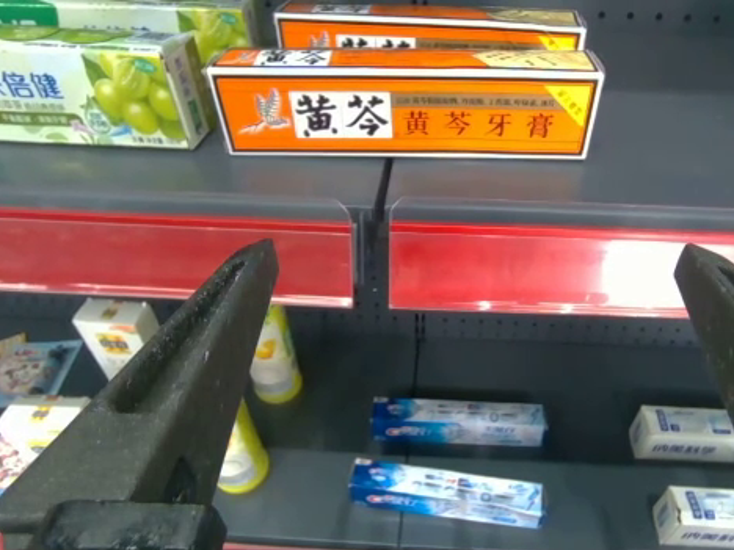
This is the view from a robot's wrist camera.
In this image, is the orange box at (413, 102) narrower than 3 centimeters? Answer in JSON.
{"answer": false}
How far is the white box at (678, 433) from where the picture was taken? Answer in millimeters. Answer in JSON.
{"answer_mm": 580}
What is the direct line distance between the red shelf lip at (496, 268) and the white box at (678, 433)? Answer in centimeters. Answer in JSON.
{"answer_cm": 45.3}
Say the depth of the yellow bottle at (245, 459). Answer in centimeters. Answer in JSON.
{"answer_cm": 53.6}
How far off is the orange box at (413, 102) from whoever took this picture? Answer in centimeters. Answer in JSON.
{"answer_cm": 25.3}
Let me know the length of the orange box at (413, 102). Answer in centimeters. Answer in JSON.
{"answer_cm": 18.9}
